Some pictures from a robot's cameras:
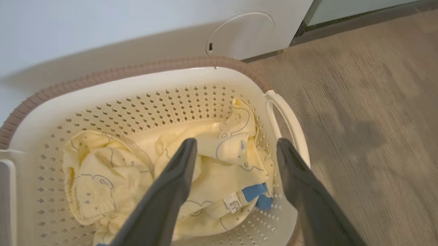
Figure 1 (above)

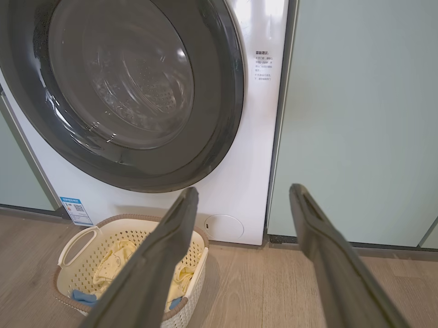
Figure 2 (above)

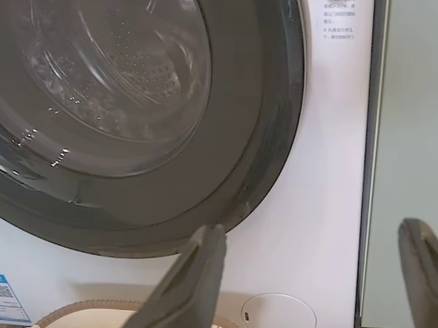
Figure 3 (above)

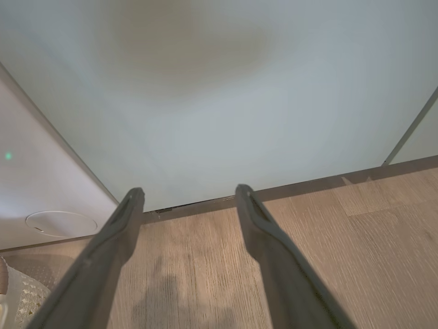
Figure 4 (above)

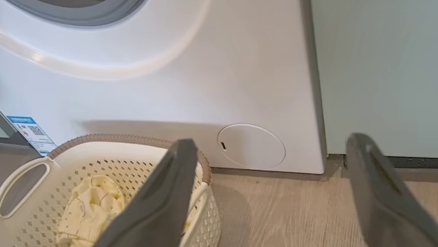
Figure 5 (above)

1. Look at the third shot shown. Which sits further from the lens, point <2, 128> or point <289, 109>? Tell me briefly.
Point <2, 128>, I'd say.
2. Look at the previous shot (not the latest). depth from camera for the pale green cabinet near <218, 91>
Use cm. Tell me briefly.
Roughly 20.8 cm.
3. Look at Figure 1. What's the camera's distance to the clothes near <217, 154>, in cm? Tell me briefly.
Estimated at 24.4 cm.
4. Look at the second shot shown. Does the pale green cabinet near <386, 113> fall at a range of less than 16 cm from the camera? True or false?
False
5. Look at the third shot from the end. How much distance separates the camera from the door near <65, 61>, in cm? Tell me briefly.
The door near <65, 61> sits about 51.5 cm away.
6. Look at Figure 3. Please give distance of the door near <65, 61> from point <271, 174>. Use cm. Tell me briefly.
It comes to 26.2 cm.
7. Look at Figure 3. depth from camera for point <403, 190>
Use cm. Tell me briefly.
It's roughly 45.7 cm from the lens.
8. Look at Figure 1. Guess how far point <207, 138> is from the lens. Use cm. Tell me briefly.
Maybe 26.7 cm.
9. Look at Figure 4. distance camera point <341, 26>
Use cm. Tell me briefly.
About 18.4 cm.
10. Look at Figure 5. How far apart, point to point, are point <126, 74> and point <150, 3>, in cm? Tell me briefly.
13.1 cm or so.
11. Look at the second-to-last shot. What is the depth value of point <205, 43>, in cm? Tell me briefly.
Roughly 17.1 cm.
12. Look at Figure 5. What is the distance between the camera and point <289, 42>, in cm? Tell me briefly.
I'd say 42.2 cm.
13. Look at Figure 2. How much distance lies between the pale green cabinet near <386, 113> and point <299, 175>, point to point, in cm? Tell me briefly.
Best guess: 20.8 cm.
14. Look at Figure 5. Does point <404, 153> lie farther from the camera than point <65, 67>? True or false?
False
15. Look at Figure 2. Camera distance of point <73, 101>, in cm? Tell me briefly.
51.3 cm or so.
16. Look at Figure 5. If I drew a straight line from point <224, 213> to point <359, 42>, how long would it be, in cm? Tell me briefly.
It comes to 36.3 cm.
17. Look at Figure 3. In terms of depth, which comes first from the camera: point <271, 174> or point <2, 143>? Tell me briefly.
The nearer one is point <271, 174>.
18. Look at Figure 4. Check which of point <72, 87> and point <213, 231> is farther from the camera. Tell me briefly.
Point <213, 231> lies farther out.
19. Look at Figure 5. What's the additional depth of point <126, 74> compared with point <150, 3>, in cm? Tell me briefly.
By about 9.3 cm.
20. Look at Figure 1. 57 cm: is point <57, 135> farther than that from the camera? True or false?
False
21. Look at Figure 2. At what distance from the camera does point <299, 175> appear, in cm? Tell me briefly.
Looks like 49.1 cm.
